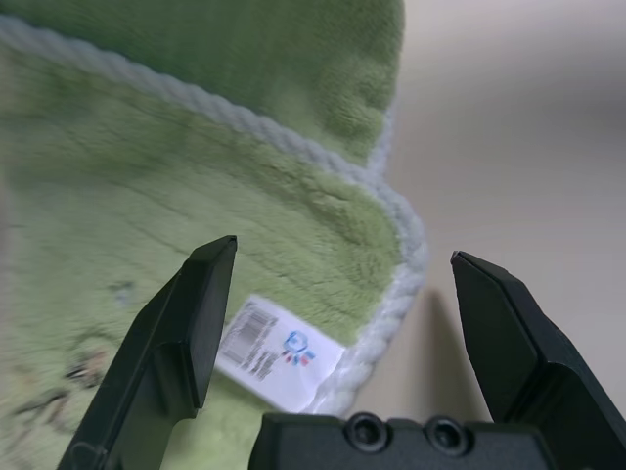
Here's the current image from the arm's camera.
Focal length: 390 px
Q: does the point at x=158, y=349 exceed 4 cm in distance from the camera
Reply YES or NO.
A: YES
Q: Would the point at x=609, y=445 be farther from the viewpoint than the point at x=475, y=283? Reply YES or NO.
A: NO
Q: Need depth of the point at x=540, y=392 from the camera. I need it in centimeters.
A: 8.3
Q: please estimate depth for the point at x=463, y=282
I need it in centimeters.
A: 11.8
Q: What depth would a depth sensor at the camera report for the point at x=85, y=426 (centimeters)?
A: 6.1
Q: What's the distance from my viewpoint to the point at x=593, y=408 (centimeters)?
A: 7.1
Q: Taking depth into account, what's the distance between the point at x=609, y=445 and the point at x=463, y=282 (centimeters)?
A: 5.5
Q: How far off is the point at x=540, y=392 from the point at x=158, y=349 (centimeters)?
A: 8.0
